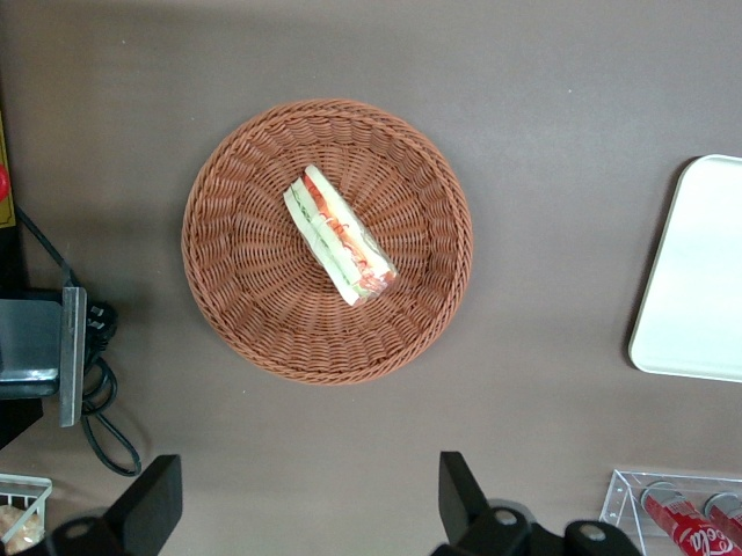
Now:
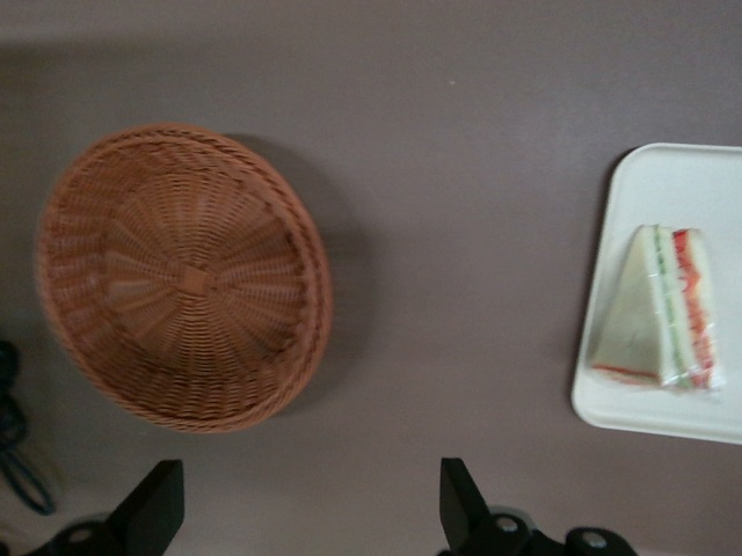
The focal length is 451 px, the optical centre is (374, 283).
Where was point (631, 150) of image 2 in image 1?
[694, 157]
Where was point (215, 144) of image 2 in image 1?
[387, 122]
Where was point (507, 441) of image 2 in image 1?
[574, 388]
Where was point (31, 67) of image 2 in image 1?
[176, 29]
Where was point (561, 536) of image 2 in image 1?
[605, 464]
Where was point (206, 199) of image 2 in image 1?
[349, 171]
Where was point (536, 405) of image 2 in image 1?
[600, 358]
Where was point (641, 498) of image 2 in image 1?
[667, 429]
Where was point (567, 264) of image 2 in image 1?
[637, 244]
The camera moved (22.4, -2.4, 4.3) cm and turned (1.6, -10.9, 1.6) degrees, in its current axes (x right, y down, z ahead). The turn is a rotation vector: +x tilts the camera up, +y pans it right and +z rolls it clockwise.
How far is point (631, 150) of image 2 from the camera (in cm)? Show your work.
In image 1: (694, 157)
Lens distortion: small
Corrected for the turn = (694, 157) rotated by (-1.6, 10.9, -1.6) degrees = (837, 138)
Disparity in x = 837 - 631 = 206 px
Pixels from centre = 837 - 374 = 463 px
Depth = (focal length * move right - pixels from centre * move ahead) / disparity = (451 * 22.4 - 463 * 4.3) / 206 = (10102.4 - 1990.9) / 206 = 8111.5 / 206 = 39.4 cm
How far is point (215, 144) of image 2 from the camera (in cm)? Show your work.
In image 1: (387, 122)
Lens distortion: small
Corrected for the turn = (387, 122) rotated by (-1.6, 10.9, -1.6) degrees = (469, 131)
Disparity in x = 469 - 215 = 254 px
Pixels from centre = 469 - 374 = 95 px
Depth = (focal length * move right - pixels from centre * move ahead) / disparity = (451 * 22.4 - 95 * 4.3) / 254 = (10102.4 - 408.5) / 254 = 9693.9 / 254 = 38.2 cm
